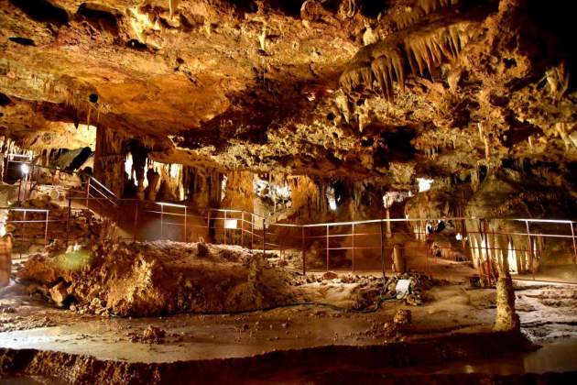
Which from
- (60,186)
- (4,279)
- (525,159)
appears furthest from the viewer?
(60,186)

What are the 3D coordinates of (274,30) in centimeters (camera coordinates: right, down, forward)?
(-22, -255, 583)

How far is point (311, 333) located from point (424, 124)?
6111 mm

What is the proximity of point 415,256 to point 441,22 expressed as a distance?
1142 cm

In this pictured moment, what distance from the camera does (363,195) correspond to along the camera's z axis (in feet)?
61.4

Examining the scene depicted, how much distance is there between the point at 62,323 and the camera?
6.32m

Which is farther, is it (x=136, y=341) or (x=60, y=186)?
(x=60, y=186)

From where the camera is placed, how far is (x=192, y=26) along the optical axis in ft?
18.8

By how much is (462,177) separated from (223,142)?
30.2ft

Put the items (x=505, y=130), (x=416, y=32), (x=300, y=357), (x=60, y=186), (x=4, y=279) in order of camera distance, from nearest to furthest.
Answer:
(x=300, y=357), (x=416, y=32), (x=4, y=279), (x=505, y=130), (x=60, y=186)

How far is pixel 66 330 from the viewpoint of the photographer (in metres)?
5.79

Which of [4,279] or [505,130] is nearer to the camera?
[4,279]

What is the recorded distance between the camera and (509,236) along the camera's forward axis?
11234 mm

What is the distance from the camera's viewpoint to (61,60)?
712cm

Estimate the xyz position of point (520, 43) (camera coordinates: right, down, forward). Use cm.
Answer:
(350, -225, 557)

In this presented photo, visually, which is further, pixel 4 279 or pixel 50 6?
pixel 4 279

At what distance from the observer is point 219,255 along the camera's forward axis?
9.40m

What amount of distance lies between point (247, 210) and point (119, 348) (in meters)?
12.4

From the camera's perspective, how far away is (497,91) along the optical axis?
6945 millimetres

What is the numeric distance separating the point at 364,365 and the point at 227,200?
12470 millimetres

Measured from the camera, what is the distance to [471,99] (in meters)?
7.61

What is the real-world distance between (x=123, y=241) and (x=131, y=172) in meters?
6.78

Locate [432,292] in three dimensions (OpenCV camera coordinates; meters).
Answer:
(3.31, 2.30, 8.46)
